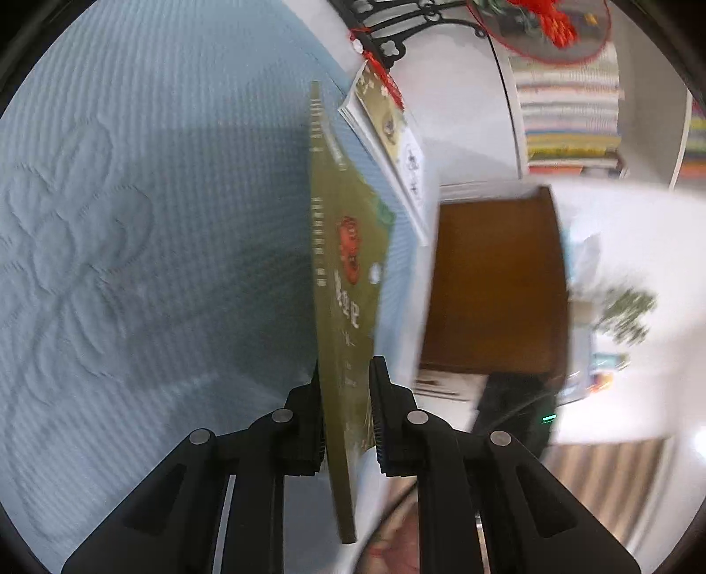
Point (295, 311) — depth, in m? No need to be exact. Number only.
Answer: 0.17
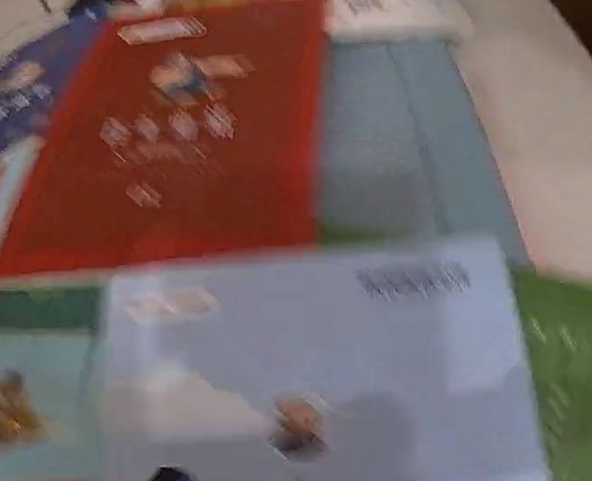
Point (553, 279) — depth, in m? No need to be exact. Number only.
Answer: 0.21
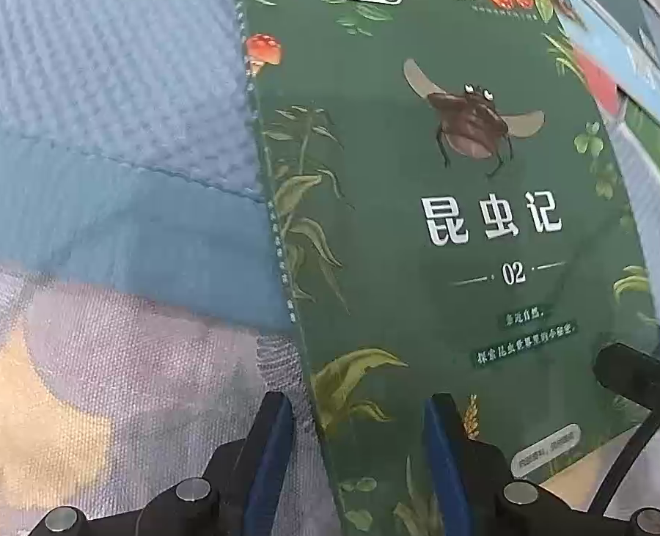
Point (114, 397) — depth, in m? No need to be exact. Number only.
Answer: 0.11
